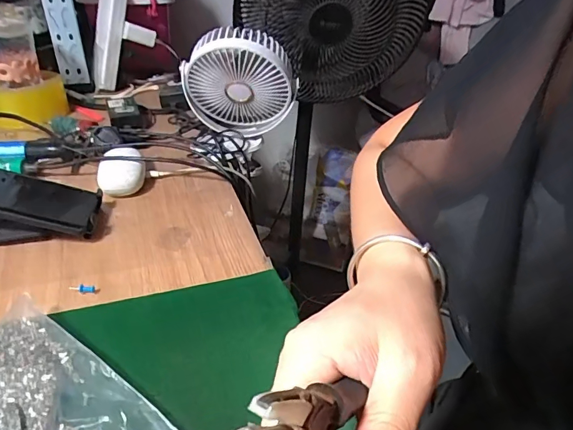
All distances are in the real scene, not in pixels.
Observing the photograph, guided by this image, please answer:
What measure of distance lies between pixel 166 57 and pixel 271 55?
1.249 ft

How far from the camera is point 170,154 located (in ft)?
1.876

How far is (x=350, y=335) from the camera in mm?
170

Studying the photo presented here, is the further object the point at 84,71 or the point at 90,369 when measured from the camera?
the point at 84,71

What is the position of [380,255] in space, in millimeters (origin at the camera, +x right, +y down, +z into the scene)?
(50, 21, 229)

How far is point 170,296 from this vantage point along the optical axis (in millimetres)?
383

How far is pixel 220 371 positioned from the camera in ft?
1.057

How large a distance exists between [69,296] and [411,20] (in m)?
0.853

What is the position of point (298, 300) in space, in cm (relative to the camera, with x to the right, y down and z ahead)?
(3.9, 27.1, 136.4)

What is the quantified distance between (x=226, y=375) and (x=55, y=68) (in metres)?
0.712

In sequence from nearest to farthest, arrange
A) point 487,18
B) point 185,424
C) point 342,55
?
point 185,424 → point 342,55 → point 487,18

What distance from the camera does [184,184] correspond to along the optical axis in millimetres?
542

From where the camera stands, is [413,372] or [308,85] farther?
[308,85]

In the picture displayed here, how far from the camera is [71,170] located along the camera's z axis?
54.5cm

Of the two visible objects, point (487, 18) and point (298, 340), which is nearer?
point (298, 340)

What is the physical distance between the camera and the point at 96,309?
365mm

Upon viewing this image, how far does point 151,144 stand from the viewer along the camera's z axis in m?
0.589

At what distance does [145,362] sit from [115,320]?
55mm

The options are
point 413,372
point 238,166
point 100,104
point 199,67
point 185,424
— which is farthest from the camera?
point 100,104

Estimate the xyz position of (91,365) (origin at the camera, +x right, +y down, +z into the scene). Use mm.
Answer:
(-141, 109, 306)

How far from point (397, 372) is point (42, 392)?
0.815ft

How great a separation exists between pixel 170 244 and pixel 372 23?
2.280 ft

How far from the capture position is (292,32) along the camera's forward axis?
91.8cm
